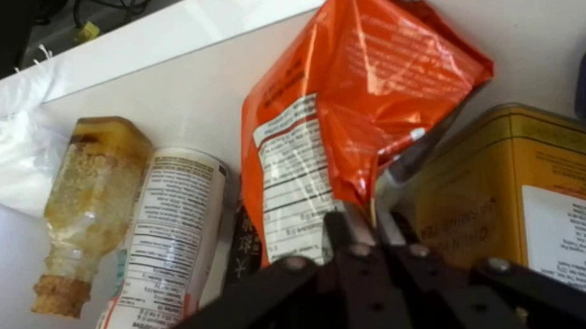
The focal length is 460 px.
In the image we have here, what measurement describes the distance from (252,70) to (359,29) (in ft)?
0.232

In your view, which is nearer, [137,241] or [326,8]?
[326,8]

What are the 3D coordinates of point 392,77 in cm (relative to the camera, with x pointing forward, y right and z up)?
(16.1, 3.4, 3.0)

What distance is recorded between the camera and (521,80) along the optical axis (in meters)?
0.201

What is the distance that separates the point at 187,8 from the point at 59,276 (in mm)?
158

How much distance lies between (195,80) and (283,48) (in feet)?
0.183

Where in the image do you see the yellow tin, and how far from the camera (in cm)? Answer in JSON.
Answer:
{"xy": [558, 167], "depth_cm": 20.6}

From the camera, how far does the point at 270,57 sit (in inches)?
8.21

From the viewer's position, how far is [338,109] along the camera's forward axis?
162 mm

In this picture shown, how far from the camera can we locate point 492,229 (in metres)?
0.200

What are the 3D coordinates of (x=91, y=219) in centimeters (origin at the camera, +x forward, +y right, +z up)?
(25.6, -11.4, -3.1)

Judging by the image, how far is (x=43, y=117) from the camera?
0.938 ft

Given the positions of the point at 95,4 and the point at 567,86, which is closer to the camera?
the point at 567,86

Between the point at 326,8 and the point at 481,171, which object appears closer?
the point at 326,8

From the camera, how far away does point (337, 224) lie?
0.151m

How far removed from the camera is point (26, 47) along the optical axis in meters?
0.444

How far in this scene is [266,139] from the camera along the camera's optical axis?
0.183 meters

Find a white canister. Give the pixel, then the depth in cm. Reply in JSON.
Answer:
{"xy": [165, 237], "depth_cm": 27.2}

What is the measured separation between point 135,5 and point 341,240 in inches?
27.05
